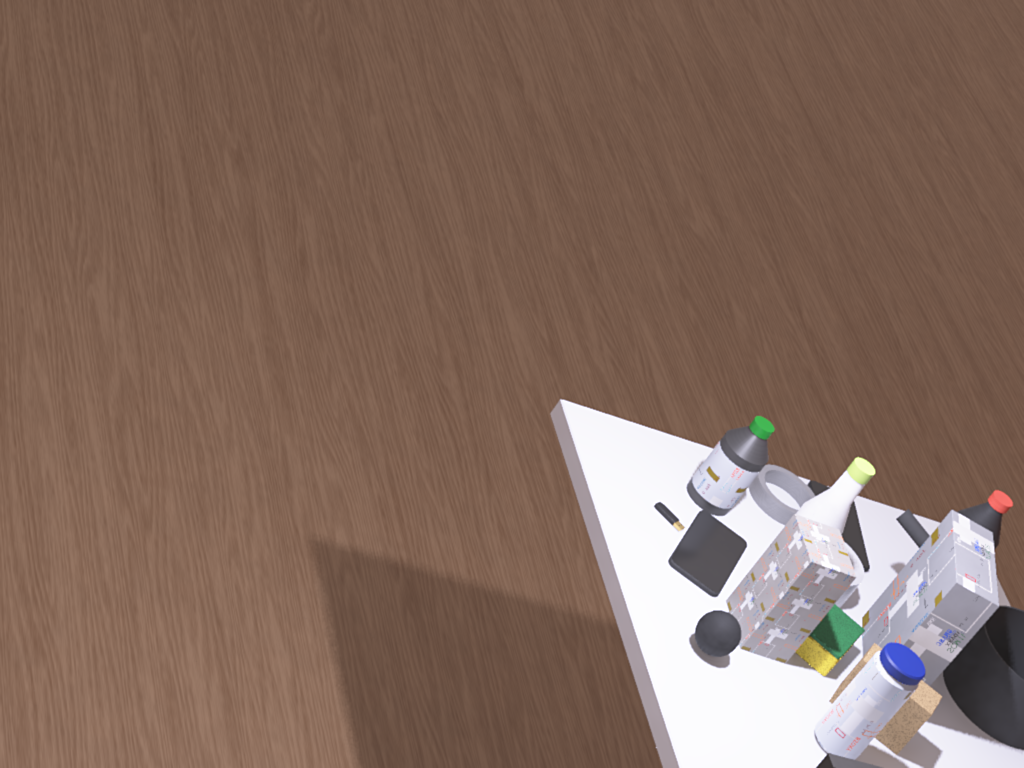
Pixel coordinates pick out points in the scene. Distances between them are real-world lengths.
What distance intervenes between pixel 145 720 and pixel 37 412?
611 mm

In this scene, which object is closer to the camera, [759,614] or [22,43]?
[759,614]

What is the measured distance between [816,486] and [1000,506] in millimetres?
277

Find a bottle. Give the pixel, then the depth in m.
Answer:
[731, 467], 3.480 m

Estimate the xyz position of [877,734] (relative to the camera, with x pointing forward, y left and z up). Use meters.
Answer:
(3.316, -0.450, -0.431)

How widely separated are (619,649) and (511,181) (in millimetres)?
1371

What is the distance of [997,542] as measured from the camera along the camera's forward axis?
11.721 feet

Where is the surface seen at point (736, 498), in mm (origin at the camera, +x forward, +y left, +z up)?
(3514, -293, -149)

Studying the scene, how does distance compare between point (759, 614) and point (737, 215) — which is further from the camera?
point (737, 215)

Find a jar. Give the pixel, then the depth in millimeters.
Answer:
[870, 701], 3188 millimeters

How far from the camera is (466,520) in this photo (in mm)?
4464

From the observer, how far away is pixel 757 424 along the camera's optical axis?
11.376 feet

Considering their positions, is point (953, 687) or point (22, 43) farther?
point (22, 43)

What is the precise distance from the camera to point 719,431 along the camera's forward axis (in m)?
5.147

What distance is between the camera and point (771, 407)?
17.494 ft

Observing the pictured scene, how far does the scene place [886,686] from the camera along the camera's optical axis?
3.174m

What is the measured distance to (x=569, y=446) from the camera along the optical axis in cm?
348.6

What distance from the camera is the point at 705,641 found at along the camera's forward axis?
10.614 feet

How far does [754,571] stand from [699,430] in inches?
69.95
